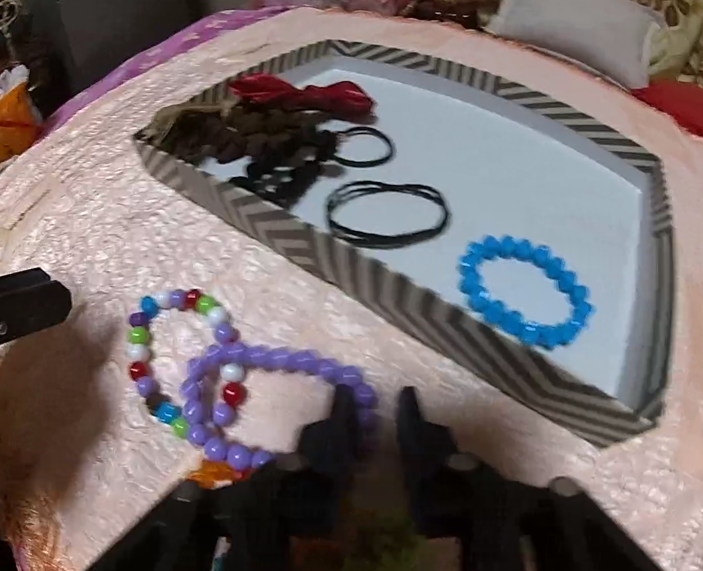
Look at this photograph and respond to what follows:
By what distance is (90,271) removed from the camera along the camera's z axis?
0.17 meters

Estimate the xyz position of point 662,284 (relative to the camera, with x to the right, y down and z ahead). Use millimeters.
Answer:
(151, -4, 116)

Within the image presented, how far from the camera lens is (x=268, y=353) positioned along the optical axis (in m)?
0.13

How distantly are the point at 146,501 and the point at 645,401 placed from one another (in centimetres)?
19.8

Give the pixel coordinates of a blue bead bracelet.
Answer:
[525, 292]

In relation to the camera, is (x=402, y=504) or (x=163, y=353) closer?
(x=402, y=504)

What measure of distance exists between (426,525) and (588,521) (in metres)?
0.04

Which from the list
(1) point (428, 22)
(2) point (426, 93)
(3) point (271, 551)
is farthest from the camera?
(1) point (428, 22)

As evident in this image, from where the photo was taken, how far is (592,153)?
0.21 meters

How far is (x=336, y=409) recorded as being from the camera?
3.85 inches

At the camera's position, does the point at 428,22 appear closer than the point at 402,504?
No

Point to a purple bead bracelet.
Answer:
(272, 402)

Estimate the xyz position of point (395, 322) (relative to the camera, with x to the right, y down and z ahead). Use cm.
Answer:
(1.8, 1.5, 13.8)

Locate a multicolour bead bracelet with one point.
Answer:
(177, 354)

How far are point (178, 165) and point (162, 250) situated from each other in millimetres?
49

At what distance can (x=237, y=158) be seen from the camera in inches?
8.56

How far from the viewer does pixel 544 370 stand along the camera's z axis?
9.4 cm

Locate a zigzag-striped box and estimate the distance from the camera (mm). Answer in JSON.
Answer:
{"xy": [660, 272], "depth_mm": 123}

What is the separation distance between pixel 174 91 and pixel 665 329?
0.50 meters

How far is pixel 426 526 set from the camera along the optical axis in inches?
2.29

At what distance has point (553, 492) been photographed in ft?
0.18
